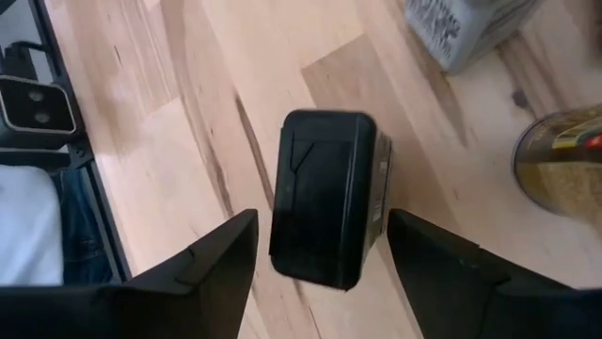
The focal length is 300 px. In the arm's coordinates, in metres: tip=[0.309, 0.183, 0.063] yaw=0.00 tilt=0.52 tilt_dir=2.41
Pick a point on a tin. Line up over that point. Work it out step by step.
Tin: at (320, 197)
Where the gripper would land: (329, 221)
Error right in the image ≈ 0.003 m
Error up in the image ≈ 0.011 m
Image right, in the arm's axes = (cos(yaw), sin(yaw)) = (cos(0.00), sin(0.00)) = (1.000, 0.000)
Image up, in the arm's axes = (-sin(yaw), cos(yaw)) = (0.000, 1.000)
Move = error right × image right + error up × image up = 0.003 × (1.000, 0.000) + 0.011 × (0.000, 1.000) = (0.003, 0.011) m
New position = tip + move = (0.309, 0.183) + (0.003, 0.011) = (0.312, 0.194) m
Length of the move = √(0.003² + 0.011²) = 0.011 m
Lined up before the move (within 0.02 m)? 0.011 < 0.02, so yes
